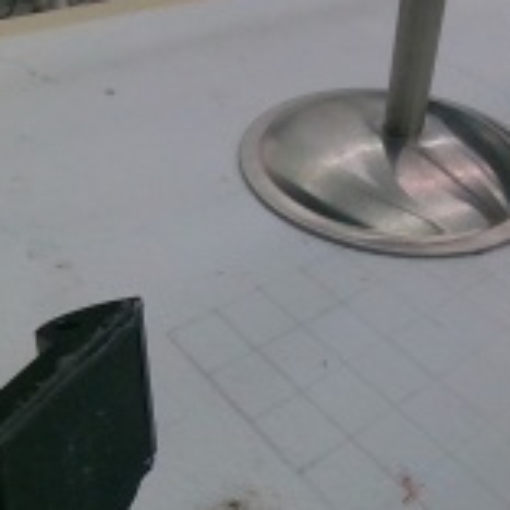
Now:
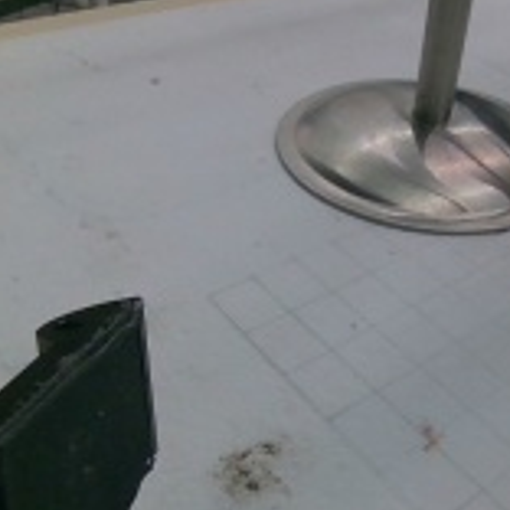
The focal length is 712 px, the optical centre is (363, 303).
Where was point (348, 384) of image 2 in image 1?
[319, 429]
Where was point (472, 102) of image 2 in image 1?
[443, 112]
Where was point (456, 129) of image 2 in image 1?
[428, 142]
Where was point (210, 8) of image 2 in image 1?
[169, 12]
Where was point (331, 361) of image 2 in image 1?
[301, 404]
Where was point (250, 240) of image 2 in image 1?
[212, 268]
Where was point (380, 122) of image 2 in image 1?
[349, 135]
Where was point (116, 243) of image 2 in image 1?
[66, 275]
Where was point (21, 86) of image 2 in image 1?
out of view
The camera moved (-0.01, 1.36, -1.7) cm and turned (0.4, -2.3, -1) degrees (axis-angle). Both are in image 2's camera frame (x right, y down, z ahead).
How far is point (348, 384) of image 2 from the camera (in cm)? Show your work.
Same point in image 1: (319, 429)
Lens distortion: small
Without the rotation = (319, 429) rotated by (-0.4, 2.3, 1) degrees = (345, 433)
Shift in y = 433 − 384 = 49 px
Pixels from centre = 433 − 303 = 130 px
Depth = (focal length × move down − pixels from centre × move ahead) / shift = (712 × 1.36 − 130 × (-1.7)) / 49 = (968.32 − (-221)) / 49 = 1189.32 / 49 = 24.3 cm
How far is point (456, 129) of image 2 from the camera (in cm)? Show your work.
Same point in image 1: (428, 142)
Lens distortion: small
Without the rotation = (428, 142) rotated by (-0.4, 2.3, 1) degrees = (460, 148)
Shift in y = 148 − 129 = 19 px
Pixels from centre = 148 − 303 = -155 px
Depth = (focal length × move down − pixels from centre × move ahead) / shift = (712 × 1.36 − (-155) × (-1.7)) / 19 = (968.32 − 263.5) / 19 = 704.82 / 19 = 37.1 cm
